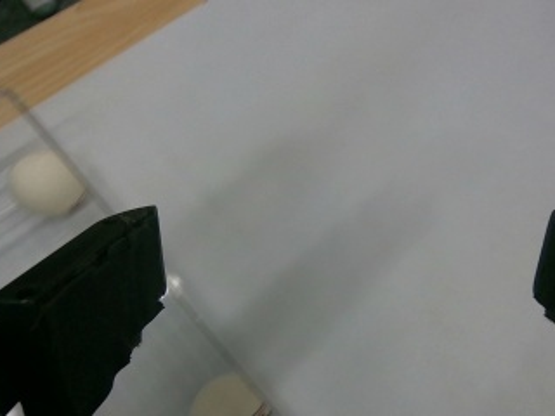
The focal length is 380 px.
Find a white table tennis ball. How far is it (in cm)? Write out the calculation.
Pixel: (47, 188)
Edge pixels: (21, 205), (65, 167)
Size in pixels = sqrt((65 - 21)^2 + (205 - 167)^2) = 58 px
Physical size: about 3.2 cm
Distance = focal length * physical size / size in pixels = 380 * 3.2 / 58 = 21.0 cm
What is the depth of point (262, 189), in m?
0.256
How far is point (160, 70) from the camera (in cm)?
28.7
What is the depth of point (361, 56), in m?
0.300
